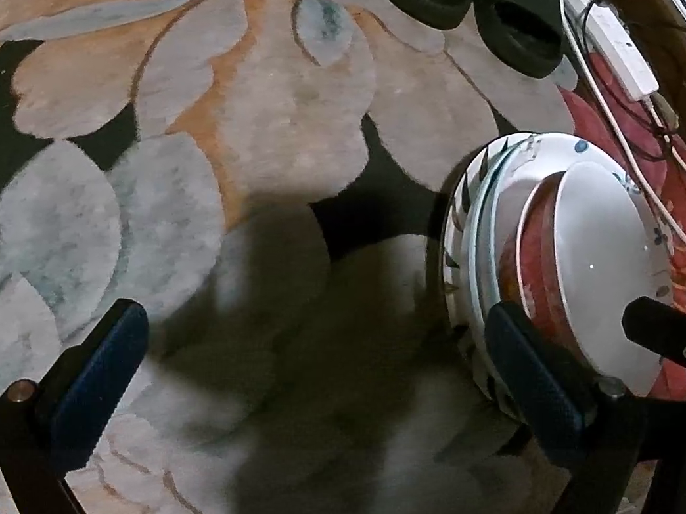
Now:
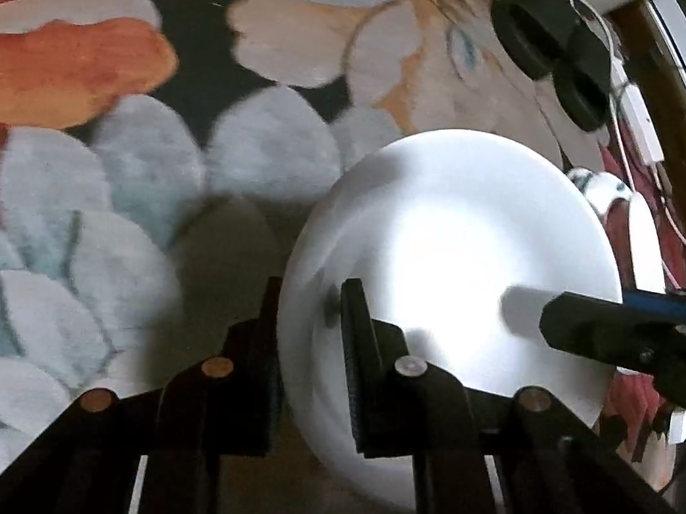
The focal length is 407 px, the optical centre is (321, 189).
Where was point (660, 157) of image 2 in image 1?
[653, 86]
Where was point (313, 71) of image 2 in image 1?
[92, 112]
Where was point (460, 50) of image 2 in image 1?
[314, 22]
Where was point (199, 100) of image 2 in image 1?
out of view
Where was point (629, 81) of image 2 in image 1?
[594, 3]
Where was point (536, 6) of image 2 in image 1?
out of view
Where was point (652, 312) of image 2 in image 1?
on the gripper
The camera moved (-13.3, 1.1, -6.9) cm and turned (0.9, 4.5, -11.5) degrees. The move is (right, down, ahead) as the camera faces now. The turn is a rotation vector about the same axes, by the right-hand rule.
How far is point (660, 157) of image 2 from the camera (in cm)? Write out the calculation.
Match in image 1: (653, 86)
Lens distortion: too large to triangulate
Estimated depth ≈ 48.2 cm
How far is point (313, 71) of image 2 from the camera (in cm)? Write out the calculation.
Match in image 1: (92, 112)
Lens distortion: too large to triangulate
Estimated depth ≈ 26.8 cm
